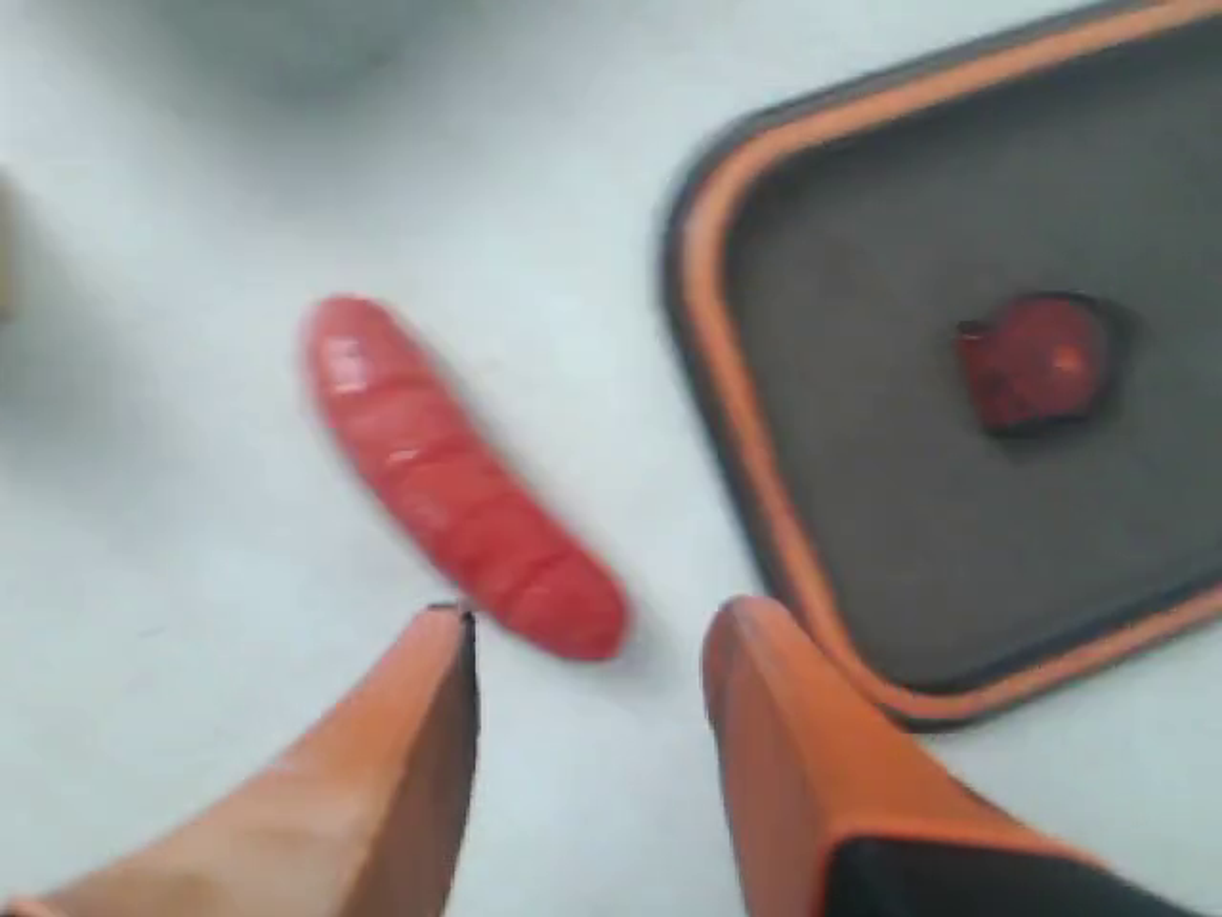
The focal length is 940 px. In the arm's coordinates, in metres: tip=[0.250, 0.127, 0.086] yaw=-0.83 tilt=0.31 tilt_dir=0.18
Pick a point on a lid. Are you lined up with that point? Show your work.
Lid: pixel (898, 438)
Going straight down, the gripper lands at: (535, 529)
Offset right in the image ≈ 0.093 m
Offset up in the image ≈ 0.016 m
Image right, in the arm's axes = (cos(yaw), sin(yaw)) = (cos(-0.83), sin(-0.83)) = (0.675, -0.738)
Image up, in the arm's axes = (-sin(yaw), cos(yaw)) = (0.738, 0.675)
Move = offset right × image right + offset up × image up = 0.093 × (0.675, -0.738) + 0.016 × (0.738, 0.675) = (0.075, -0.058) m
New position = tip + move = (0.250, 0.127) + (0.075, -0.058) = (0.325, 0.069) m
Length of the move = √(0.075² + (-0.058)²) = 0.095 m
Lined up (within 0.02 m)? 0.095 ≥ 0.02, so no
